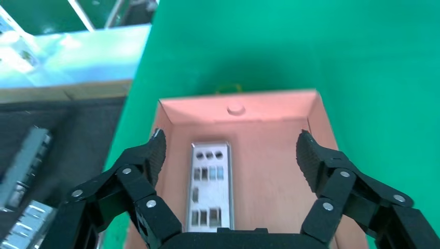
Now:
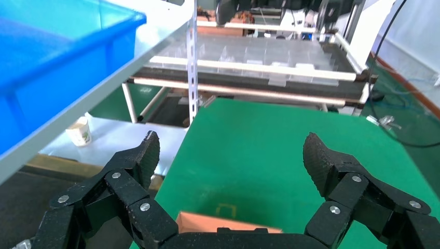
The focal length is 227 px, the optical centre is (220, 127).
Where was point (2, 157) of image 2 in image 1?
out of view
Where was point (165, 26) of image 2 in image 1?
out of view
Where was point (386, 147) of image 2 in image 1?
out of view
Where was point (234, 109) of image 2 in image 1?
out of view
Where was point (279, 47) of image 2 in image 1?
out of view
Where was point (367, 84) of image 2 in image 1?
out of view
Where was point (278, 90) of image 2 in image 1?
out of view
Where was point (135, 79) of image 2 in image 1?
out of view
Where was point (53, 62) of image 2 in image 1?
out of view
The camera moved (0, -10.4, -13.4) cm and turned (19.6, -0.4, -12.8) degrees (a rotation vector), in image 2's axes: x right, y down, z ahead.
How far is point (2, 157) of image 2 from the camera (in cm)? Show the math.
In image 1: out of view, so can't triangulate
Depth by eye ~ 17.0 cm
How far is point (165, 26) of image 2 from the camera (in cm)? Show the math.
In image 1: out of view, so can't triangulate
Depth by eye ~ 48.9 cm
